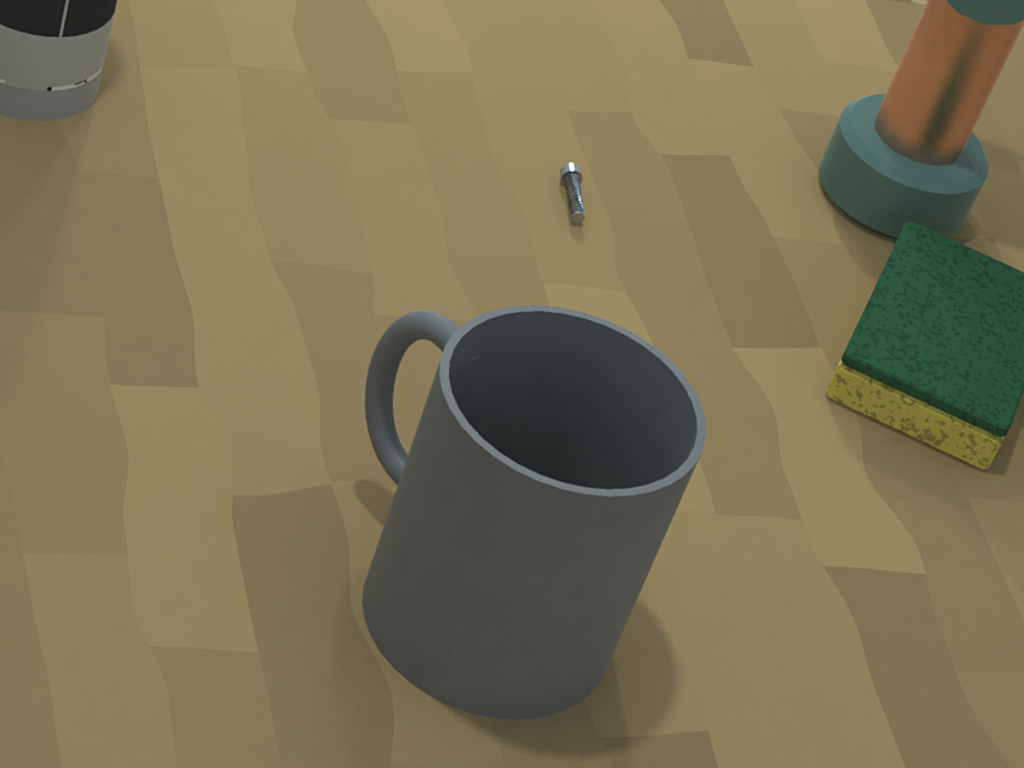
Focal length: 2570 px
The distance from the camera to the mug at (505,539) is 80.7 cm.
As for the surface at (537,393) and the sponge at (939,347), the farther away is the sponge at (939,347).
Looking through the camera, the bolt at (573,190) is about 108.3 cm away.
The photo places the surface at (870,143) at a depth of 112.2 cm.
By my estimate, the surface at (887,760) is 89.3 cm from the camera.
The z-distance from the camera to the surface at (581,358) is 86.6 cm.
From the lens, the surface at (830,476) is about 100.0 cm away.
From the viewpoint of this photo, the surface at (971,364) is 103.8 cm away.
